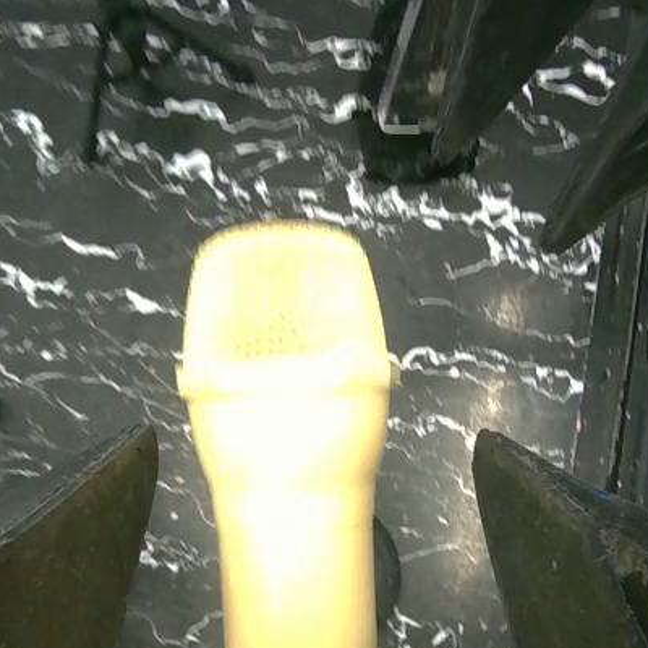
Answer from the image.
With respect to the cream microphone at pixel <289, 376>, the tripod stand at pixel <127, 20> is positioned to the left in the frame.
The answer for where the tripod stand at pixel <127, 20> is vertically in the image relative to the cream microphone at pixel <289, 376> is up.
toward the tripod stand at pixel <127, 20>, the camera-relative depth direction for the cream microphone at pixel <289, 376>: farther
